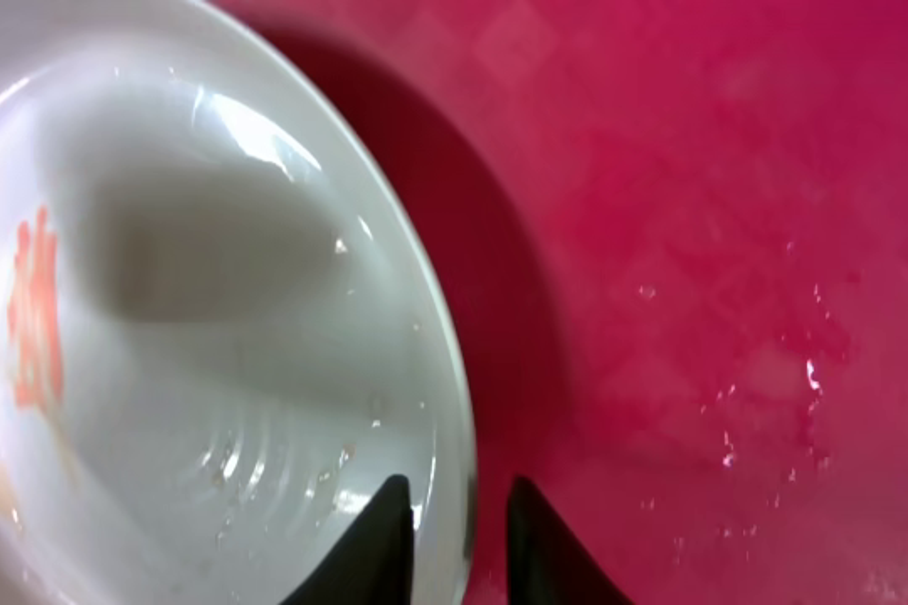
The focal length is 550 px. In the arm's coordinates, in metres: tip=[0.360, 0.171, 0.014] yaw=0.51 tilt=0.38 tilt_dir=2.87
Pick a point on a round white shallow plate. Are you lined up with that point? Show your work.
Round white shallow plate: pixel (197, 375)
Going straight down, the gripper lands at: (477, 465)
Gap right in the picture ≈ -0.067 m
Gap up in the picture ≈ 0.013 m
Picture right, in the arm's axes = (cos(yaw), sin(yaw)) = (cos(0.51), sin(0.51)) = (0.873, 0.488)
Picture up, in the arm's axes = (-sin(yaw), cos(yaw)) = (-0.488, 0.873)
Move = gap right × picture right + gap up × picture up = -0.067 × (0.873, 0.488) + 0.013 × (-0.488, 0.873) = (-0.065, -0.021) m
Target = tip + move = (0.360, 0.171) + (-0.065, -0.021) = (0.295, 0.150) m
Distance to move = √((-0.065)² + (-0.021)²) = 0.068 m
Lined up (within 0.02 m)? 0.068 ≥ 0.02, so no
